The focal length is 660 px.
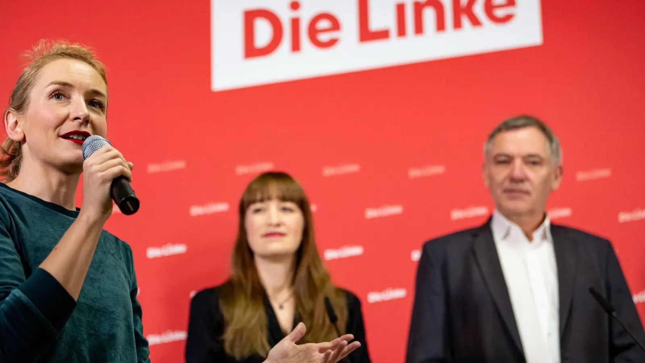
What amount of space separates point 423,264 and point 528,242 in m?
0.45

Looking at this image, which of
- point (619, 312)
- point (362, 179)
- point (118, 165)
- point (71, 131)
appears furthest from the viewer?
point (362, 179)

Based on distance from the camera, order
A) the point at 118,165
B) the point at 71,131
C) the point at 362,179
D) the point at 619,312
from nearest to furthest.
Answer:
the point at 118,165 → the point at 71,131 → the point at 619,312 → the point at 362,179

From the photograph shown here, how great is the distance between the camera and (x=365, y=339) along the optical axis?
9.41 ft

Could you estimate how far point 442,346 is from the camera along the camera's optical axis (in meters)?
2.57

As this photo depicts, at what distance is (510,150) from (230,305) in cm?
138

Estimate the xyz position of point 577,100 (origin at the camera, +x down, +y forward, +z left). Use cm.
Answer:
(-38, 314, -121)

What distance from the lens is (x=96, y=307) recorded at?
1594 millimetres

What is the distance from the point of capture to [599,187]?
3035mm

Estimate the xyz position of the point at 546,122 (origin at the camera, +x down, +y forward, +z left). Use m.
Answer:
(-0.28, 3.12, -1.05)

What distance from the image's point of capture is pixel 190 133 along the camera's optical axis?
11.2 feet

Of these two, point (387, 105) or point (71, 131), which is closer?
point (71, 131)

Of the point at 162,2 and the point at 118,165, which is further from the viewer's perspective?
the point at 162,2

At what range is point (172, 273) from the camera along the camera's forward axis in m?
3.27

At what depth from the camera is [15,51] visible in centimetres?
363

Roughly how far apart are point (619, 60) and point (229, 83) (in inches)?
75.6

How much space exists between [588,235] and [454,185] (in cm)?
63

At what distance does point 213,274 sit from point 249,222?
42cm

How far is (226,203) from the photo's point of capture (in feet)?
10.8

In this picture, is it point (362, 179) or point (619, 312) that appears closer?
point (619, 312)

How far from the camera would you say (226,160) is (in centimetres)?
335

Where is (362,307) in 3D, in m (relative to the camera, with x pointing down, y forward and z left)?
(0.58, 3.05, -0.18)

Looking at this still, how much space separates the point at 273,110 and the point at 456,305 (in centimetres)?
138
